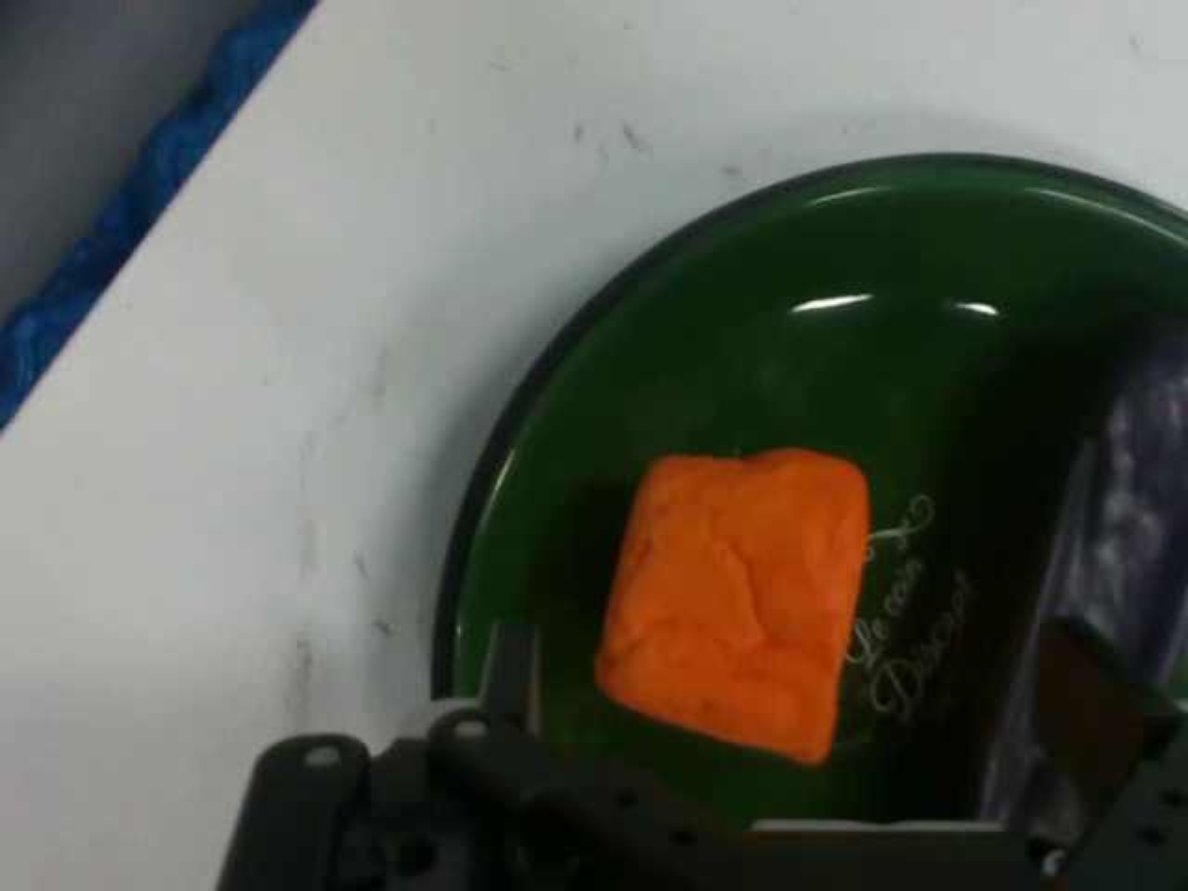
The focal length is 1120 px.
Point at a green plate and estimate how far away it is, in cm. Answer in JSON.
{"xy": [557, 448], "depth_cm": 25.8}
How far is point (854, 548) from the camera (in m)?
0.220
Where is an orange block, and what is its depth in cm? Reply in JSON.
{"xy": [739, 600], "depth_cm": 21.8}
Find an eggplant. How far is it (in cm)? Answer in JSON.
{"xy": [1125, 539], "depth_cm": 23.4}
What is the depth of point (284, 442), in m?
0.272
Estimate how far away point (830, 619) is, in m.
0.215
